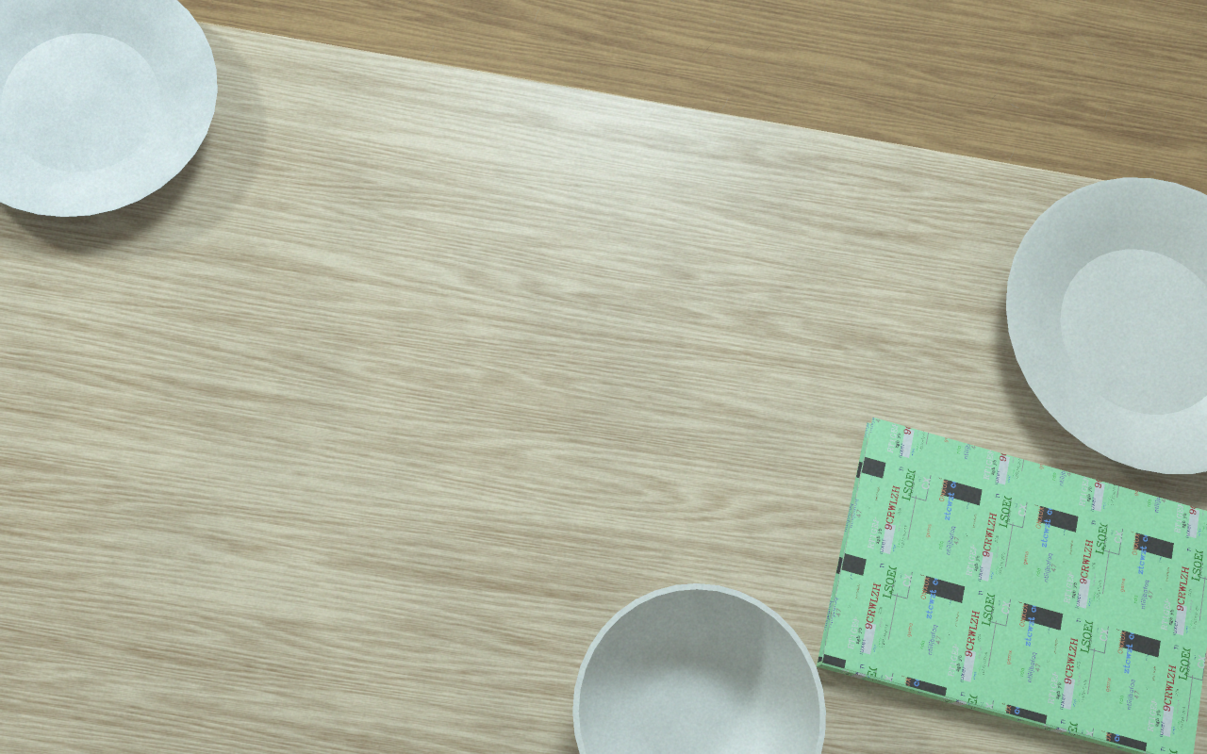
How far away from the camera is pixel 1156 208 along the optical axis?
34.98 inches

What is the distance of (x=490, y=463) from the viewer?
813mm

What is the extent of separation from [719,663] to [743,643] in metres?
0.019

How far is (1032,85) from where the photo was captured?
166.2 cm

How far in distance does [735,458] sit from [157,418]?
0.316m

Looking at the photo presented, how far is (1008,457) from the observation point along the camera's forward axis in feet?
2.738

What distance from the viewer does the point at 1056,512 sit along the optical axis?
828 millimetres

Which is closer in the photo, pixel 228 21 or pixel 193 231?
pixel 193 231

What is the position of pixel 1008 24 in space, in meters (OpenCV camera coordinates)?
(0.458, -0.398, 1.681)

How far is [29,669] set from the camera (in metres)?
0.755

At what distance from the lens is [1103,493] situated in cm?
83.5

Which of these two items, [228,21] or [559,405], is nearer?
[559,405]

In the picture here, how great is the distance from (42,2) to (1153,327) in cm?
67.1

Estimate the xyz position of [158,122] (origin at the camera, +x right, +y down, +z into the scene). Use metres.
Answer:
(-0.252, -0.145, 0.844)

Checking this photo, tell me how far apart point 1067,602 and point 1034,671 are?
43 millimetres

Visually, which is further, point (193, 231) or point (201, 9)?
point (201, 9)

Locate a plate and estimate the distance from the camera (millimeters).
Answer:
[99,101], 844 millimeters

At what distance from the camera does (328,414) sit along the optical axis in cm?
81.1
